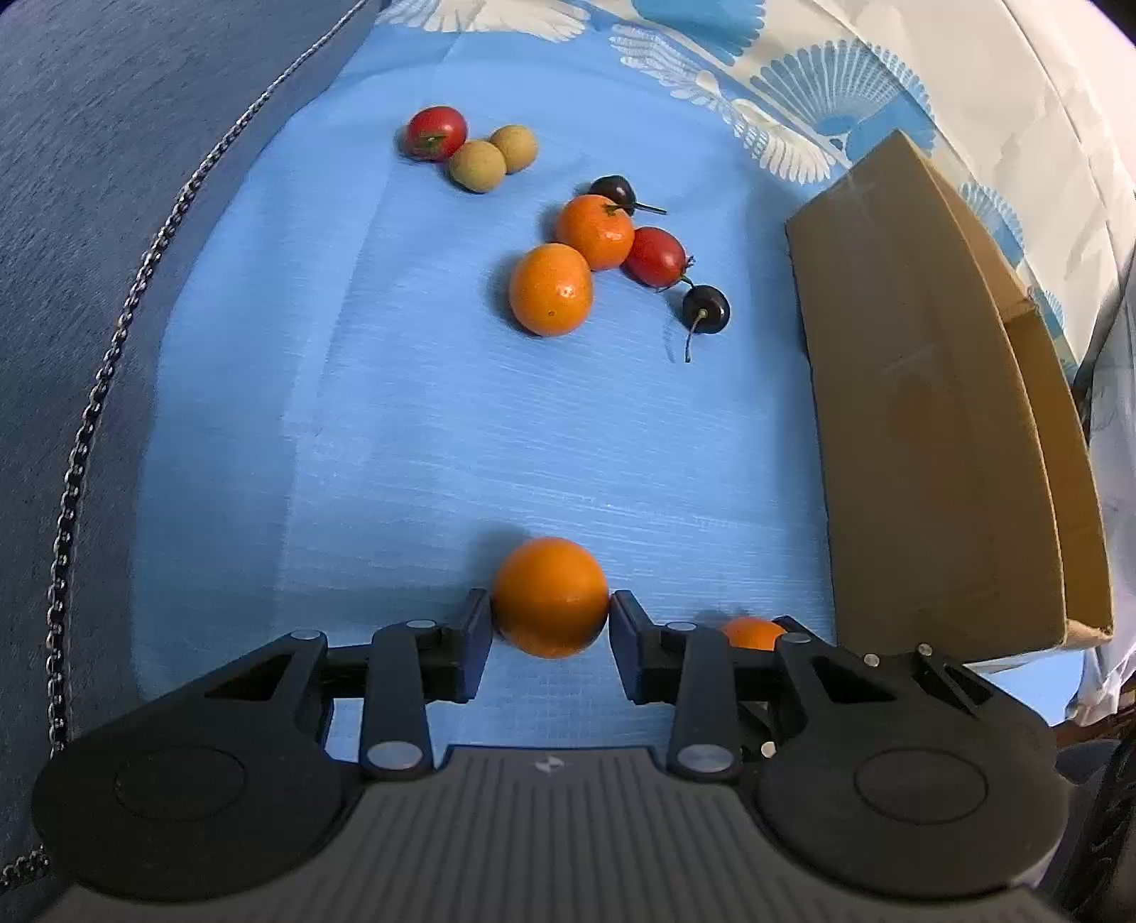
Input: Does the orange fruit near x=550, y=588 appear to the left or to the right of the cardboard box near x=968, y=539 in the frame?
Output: Left
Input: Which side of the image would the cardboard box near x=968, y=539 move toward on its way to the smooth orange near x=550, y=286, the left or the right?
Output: Left
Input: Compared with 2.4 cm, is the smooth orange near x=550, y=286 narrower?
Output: Nope
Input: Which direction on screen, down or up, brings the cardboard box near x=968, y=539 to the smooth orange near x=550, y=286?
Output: Up
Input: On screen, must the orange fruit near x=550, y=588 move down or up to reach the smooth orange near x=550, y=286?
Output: Up
